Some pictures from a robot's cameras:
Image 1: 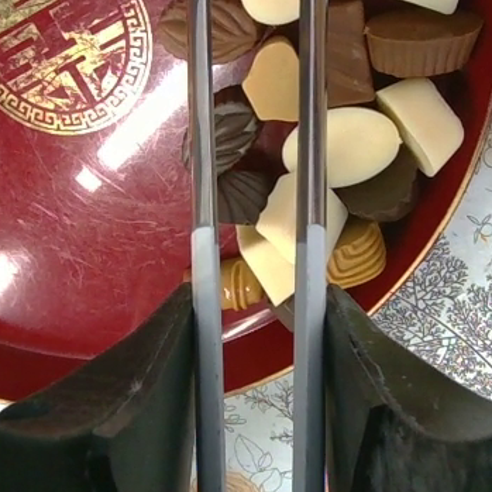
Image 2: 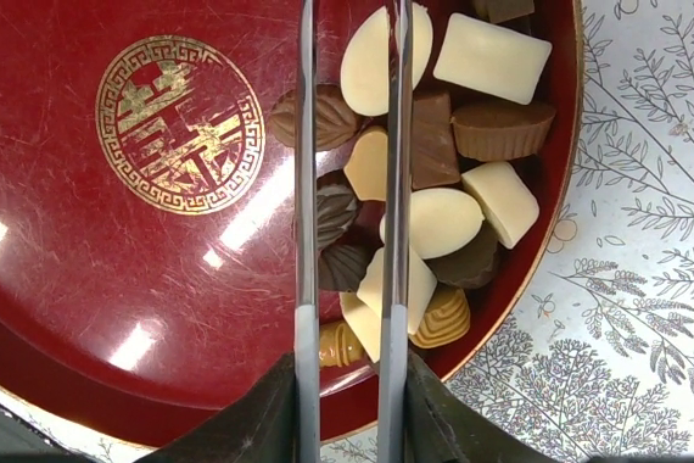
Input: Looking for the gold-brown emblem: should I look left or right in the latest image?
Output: left
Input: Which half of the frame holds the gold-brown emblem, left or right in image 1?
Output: left
